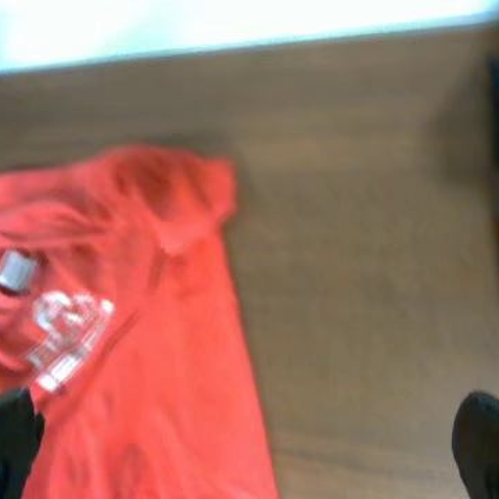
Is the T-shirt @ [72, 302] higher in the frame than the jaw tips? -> yes
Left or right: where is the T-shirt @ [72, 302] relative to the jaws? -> left
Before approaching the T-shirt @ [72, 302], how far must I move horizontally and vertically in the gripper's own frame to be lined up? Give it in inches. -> left by 6.8, down by 6.4
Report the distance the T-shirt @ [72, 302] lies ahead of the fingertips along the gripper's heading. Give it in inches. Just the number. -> 12.1
